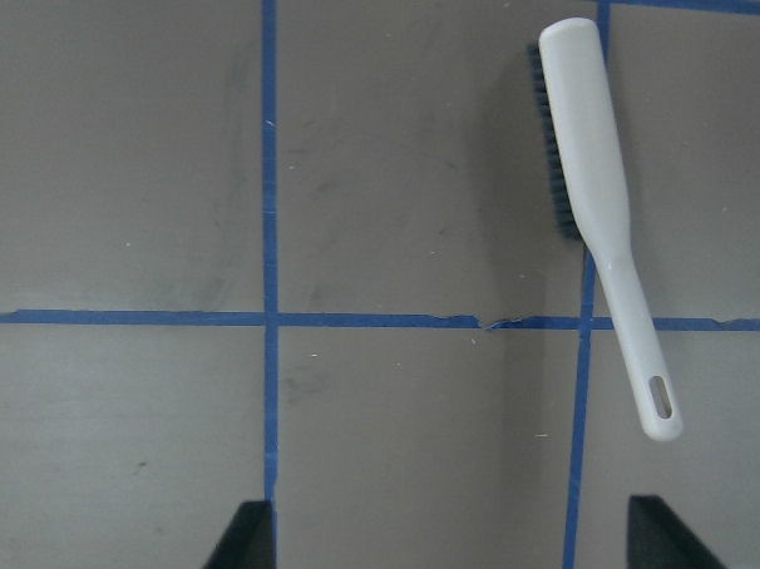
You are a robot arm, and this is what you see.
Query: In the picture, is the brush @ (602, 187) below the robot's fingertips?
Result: no
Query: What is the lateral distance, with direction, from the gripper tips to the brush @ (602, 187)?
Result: 0.117 metres to the right
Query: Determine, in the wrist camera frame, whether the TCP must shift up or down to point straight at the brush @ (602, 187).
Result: up
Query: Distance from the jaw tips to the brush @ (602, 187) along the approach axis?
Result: 0.230 metres
